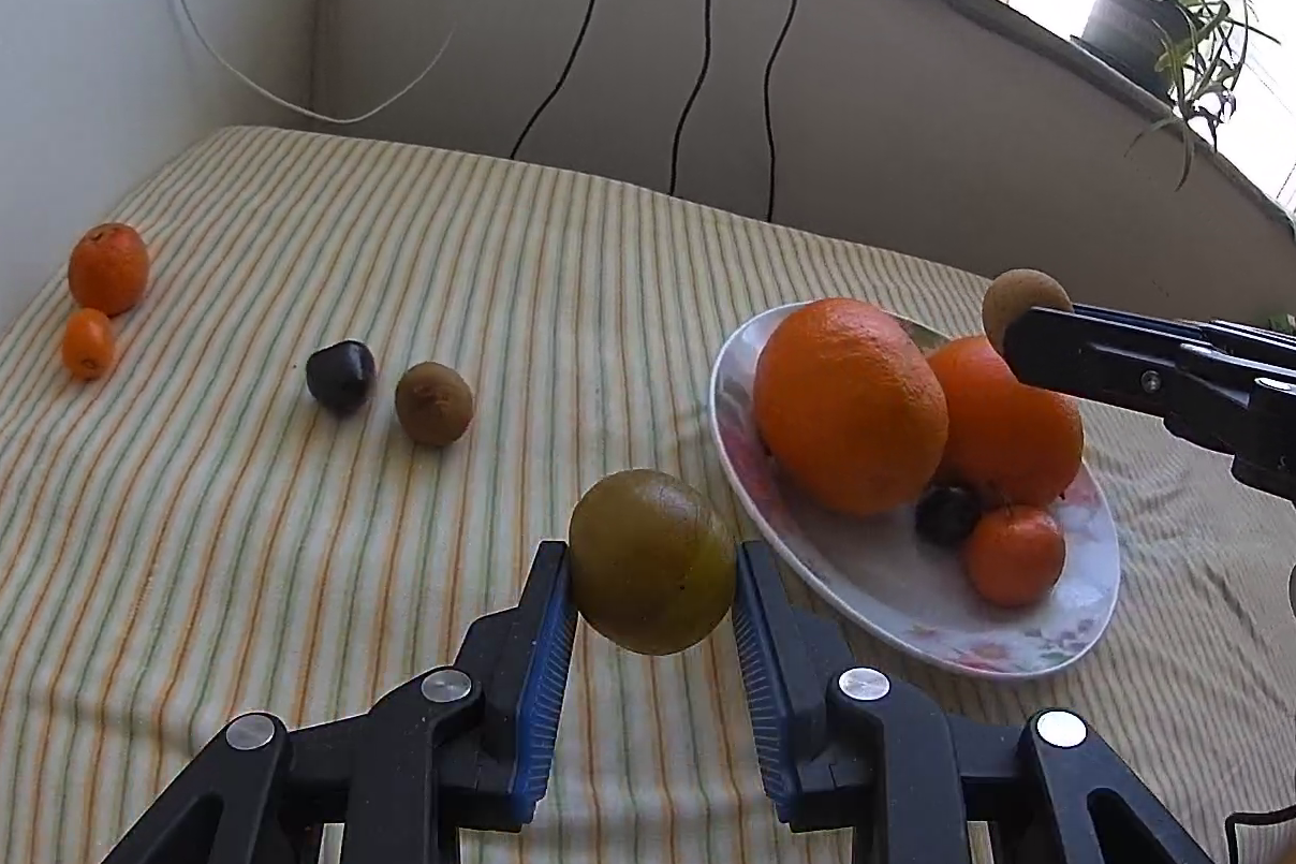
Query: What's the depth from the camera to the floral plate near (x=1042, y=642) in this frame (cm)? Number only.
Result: 17.8
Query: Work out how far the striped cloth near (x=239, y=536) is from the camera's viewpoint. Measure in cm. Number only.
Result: 16.2
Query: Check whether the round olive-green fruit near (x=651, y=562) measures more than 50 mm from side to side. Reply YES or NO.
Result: NO
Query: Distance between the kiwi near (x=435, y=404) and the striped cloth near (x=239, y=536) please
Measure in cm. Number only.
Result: 7.5
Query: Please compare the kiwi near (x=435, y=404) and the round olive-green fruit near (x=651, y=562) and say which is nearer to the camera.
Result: round olive-green fruit
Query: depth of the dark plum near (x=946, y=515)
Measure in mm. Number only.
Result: 222
